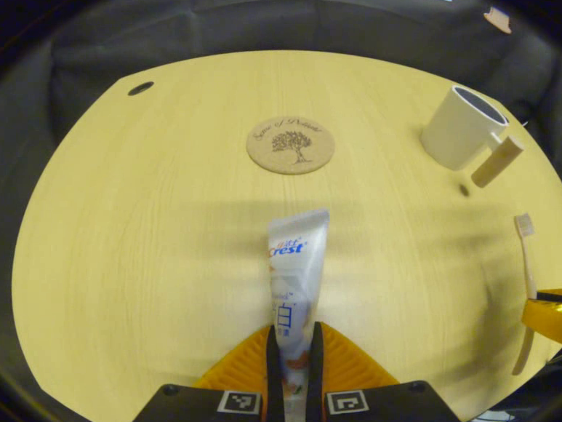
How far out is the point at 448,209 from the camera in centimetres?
20.1

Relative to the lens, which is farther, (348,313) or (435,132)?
(435,132)

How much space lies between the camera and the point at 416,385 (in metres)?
0.05

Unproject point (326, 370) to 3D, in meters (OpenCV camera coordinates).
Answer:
(0.020, 0.083, 0.082)

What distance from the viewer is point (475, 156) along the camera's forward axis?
20.0 centimetres

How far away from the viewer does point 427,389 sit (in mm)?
49

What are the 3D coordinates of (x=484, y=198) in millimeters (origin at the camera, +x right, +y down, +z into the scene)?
(257, -27, 211)

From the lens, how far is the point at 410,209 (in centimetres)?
19.9

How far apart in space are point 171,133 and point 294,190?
6.93 inches

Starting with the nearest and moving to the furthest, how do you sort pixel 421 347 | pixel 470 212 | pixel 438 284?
pixel 421 347 < pixel 438 284 < pixel 470 212

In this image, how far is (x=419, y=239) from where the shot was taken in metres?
0.18

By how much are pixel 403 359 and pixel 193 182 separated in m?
0.26

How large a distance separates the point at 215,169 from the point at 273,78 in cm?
22.3

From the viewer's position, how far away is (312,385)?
0.07 meters

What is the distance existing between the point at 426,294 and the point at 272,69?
0.43m

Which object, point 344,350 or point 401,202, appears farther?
point 401,202

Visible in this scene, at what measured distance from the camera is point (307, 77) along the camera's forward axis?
12.71 inches

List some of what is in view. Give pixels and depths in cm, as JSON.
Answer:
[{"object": "desktop", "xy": [136, 257], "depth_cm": 17.1}, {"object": "toothpaste", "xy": [296, 278], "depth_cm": 10.8}]
